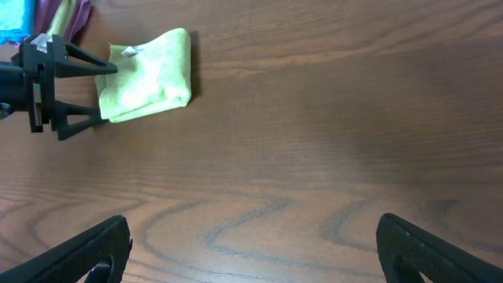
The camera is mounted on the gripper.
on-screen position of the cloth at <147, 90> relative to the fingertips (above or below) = Above
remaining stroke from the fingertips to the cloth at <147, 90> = 28.2 centimetres
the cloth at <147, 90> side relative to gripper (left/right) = Left
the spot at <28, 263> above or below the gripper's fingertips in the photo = Below
